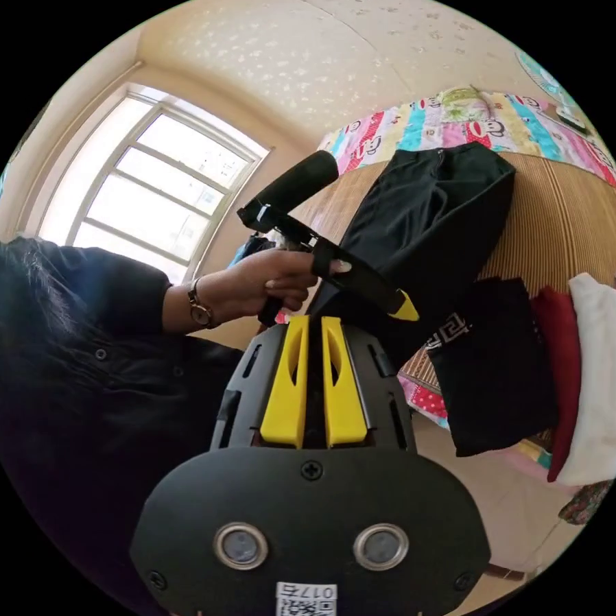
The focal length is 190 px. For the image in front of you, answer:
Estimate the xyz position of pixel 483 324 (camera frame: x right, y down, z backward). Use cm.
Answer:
(21.8, 1.7, -18.0)

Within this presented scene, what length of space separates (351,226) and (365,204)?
10.0 centimetres

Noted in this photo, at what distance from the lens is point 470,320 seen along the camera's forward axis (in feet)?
0.63

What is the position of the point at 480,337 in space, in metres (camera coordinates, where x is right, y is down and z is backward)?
(0.212, 0.032, -0.178)

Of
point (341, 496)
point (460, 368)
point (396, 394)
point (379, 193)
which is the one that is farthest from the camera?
point (379, 193)

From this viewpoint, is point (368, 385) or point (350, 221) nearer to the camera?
point (368, 385)

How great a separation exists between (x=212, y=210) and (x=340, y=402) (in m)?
1.97

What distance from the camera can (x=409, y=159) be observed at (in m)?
0.53

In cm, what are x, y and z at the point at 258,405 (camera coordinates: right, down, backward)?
(-1.9, 3.6, -6.5)

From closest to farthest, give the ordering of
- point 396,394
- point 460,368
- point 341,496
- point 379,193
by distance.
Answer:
1. point 341,496
2. point 396,394
3. point 460,368
4. point 379,193

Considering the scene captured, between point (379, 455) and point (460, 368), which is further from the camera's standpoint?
point (460, 368)

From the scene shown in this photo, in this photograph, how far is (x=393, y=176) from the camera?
56.0cm

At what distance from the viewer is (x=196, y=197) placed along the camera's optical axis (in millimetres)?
1441

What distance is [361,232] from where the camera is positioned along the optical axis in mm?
597

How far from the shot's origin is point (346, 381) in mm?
76

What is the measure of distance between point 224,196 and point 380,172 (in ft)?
4.84

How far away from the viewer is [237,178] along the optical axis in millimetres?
1566

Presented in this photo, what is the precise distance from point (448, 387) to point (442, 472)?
214 millimetres

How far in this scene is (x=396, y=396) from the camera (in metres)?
0.07

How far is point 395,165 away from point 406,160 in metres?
0.05

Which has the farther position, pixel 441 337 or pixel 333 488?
pixel 441 337

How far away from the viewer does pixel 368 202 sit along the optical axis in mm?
613

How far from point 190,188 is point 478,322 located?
6.815 ft
